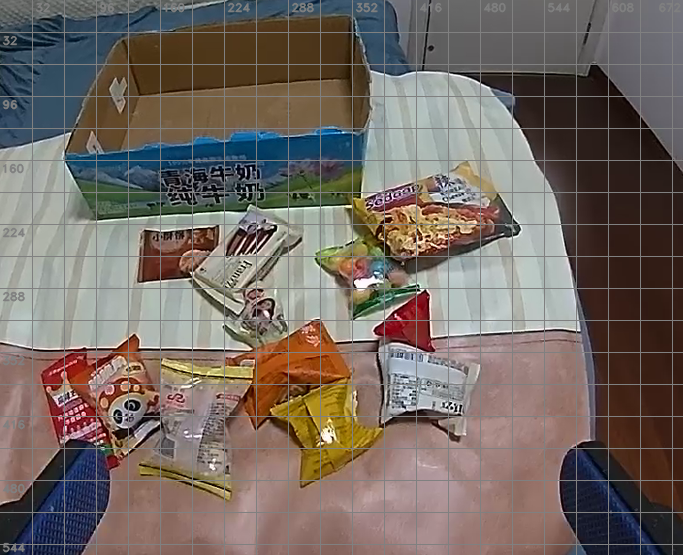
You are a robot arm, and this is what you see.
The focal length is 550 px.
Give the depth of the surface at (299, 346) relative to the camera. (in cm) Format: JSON {"answer_cm": 52.8}
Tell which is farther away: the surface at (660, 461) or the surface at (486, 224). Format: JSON {"answer": "surface at (660, 461)"}
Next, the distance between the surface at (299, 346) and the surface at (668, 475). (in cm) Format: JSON {"answer_cm": 122.2}
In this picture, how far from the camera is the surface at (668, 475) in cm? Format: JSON {"answer_cm": 119.8}
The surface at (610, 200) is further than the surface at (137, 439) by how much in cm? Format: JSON {"answer_cm": 127.4}
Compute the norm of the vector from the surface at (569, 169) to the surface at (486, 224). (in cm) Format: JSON {"answer_cm": 145.9}
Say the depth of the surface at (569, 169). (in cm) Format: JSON {"answer_cm": 184.8}
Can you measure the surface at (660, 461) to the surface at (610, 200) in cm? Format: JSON {"answer_cm": 94.2}
